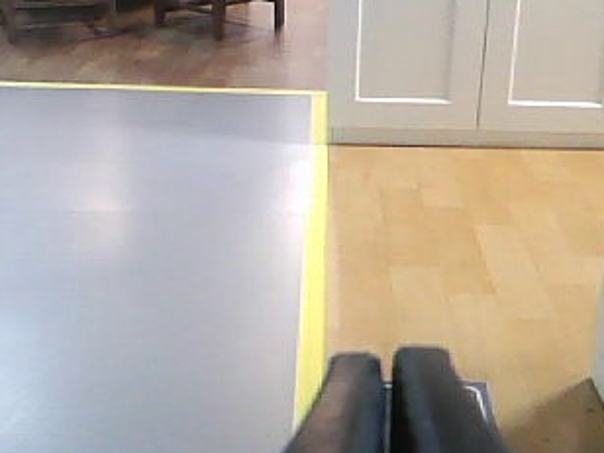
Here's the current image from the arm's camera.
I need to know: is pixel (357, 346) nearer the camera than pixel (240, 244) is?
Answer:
Yes
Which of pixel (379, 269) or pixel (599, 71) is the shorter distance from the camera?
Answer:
Pixel (379, 269)
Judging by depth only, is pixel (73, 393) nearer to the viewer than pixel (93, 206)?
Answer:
Yes
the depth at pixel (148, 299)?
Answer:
2.27 metres
